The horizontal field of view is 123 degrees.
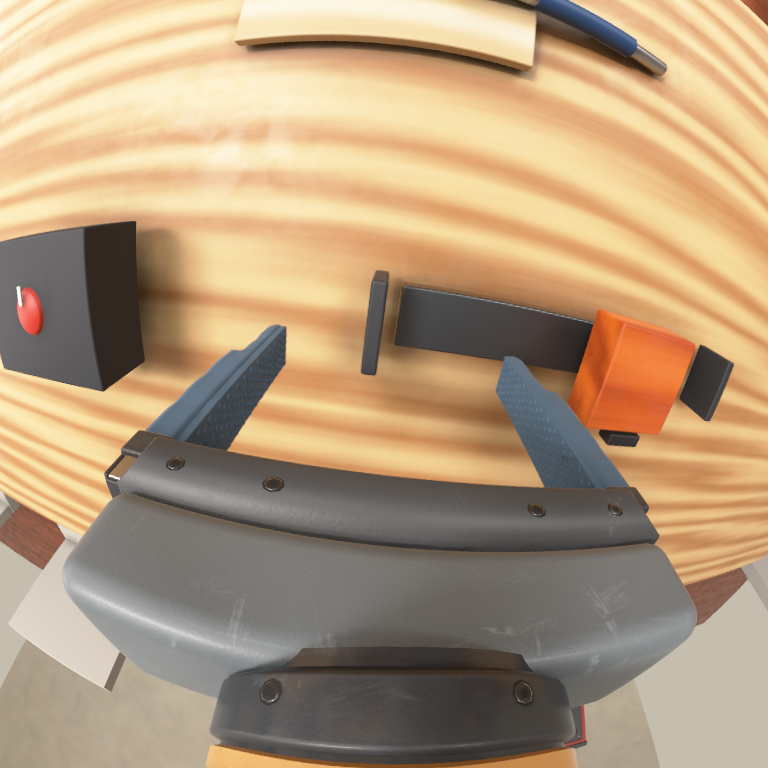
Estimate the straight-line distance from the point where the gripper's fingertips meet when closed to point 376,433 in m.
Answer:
0.13

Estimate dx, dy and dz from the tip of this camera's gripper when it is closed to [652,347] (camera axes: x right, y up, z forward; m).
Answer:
(0.167, 0.009, -0.023)

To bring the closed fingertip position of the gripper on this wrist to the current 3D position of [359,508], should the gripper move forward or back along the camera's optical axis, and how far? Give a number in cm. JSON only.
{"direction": "back", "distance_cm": 13.9}

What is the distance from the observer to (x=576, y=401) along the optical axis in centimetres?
22.8

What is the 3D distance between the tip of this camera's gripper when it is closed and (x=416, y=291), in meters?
0.06

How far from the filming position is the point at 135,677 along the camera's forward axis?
2.65 metres

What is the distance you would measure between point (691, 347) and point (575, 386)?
0.09 m

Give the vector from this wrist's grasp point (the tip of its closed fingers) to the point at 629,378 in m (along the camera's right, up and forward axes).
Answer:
(0.153, -0.011, -0.013)

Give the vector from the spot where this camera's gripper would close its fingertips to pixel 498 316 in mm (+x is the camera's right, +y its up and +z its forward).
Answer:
(75, 33, 36)

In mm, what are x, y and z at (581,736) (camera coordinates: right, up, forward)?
(456, -813, 441)

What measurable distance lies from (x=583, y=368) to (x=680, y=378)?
3.05 inches

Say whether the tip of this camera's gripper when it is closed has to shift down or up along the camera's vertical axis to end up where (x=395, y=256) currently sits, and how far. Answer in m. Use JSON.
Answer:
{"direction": "up", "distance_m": 0.080}

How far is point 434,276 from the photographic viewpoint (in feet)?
0.85

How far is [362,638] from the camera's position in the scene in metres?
0.04

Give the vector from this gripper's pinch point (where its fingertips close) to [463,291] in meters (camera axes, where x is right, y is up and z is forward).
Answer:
(0.051, 0.052, 0.042)

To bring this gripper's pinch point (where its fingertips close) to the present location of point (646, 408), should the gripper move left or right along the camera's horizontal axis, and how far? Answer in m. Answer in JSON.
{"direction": "right", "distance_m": 0.178}

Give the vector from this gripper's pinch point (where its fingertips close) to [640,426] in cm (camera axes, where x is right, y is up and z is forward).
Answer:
(17.8, -4.5, 0.3)

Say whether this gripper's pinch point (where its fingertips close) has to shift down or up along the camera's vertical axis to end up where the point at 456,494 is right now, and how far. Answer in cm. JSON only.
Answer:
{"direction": "down", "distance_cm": 3.9}

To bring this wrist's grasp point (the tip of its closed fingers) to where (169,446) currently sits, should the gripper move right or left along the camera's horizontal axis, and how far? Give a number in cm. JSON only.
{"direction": "left", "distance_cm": 5.8}

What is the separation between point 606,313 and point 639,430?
9.0 centimetres
